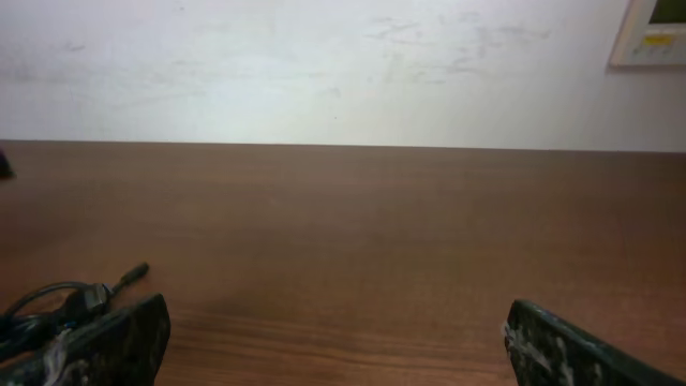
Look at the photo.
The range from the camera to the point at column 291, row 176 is 21.1 inches.
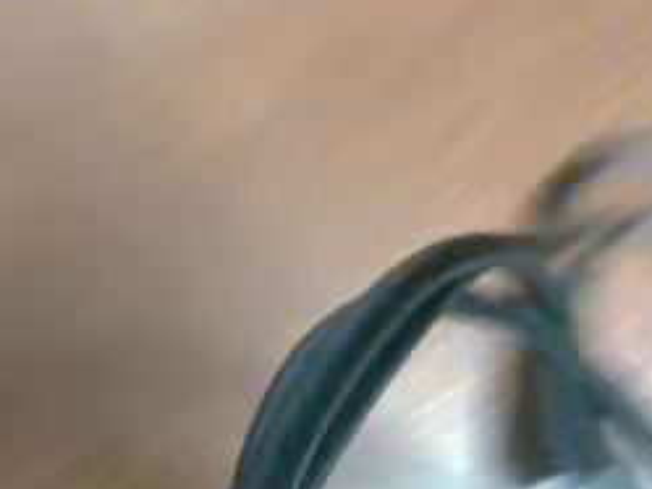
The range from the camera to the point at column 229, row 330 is 7.7 inches.
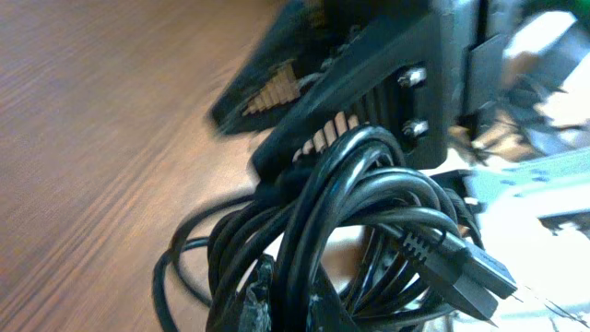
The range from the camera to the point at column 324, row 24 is 6.0 inches.
